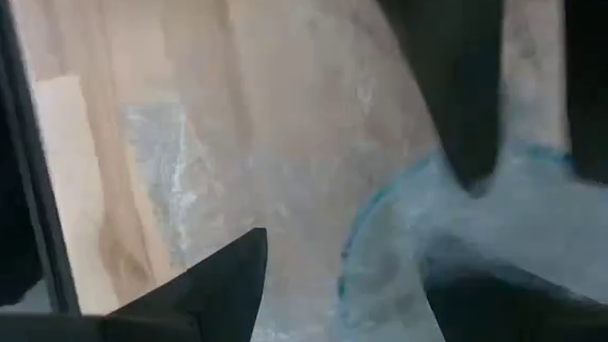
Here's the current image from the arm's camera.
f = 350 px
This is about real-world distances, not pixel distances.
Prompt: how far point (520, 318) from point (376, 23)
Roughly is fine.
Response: Best guess: 17 cm.

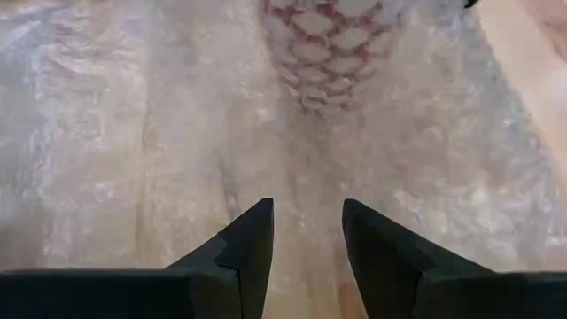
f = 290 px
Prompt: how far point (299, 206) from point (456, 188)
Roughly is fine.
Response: Best guess: 10 cm.

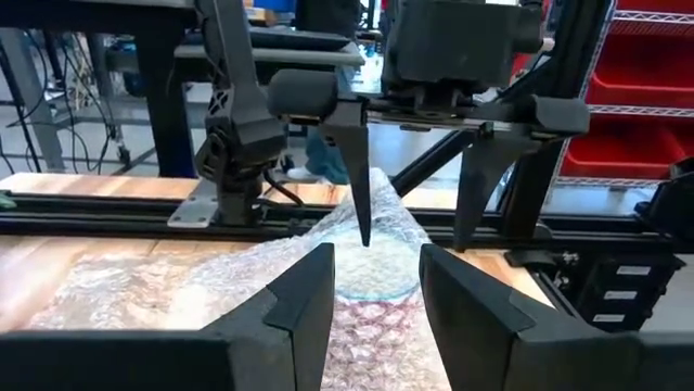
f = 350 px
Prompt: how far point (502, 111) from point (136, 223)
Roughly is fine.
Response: Best guess: 47 cm.

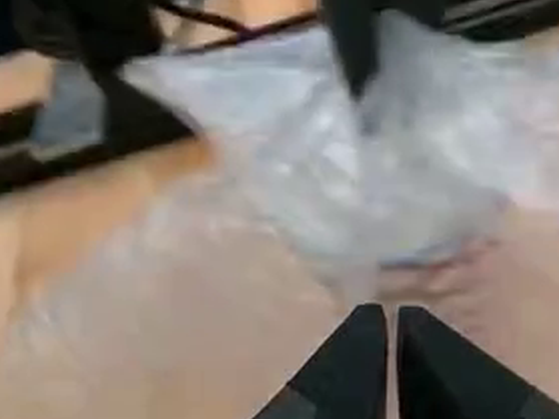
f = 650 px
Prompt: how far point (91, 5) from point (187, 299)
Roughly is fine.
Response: Best guess: 17 cm.

